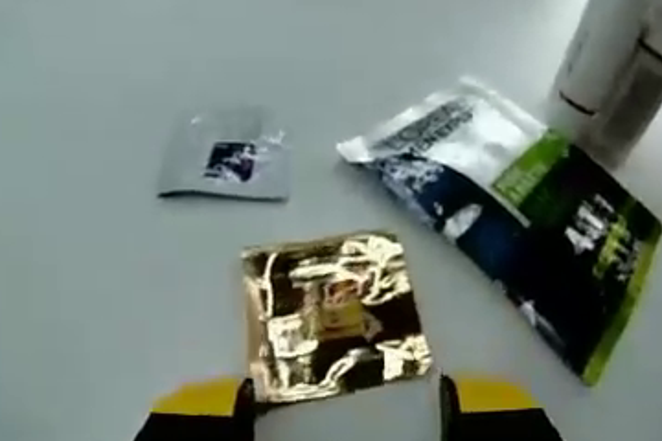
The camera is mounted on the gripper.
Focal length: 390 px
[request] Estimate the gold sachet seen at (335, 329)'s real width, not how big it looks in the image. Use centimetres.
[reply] About 6.2 cm.
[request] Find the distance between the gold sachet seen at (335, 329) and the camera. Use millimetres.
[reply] About 135 mm.
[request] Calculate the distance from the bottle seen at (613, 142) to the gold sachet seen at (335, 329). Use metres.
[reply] About 0.190 m.
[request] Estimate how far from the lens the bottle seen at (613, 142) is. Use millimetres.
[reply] About 183 mm.
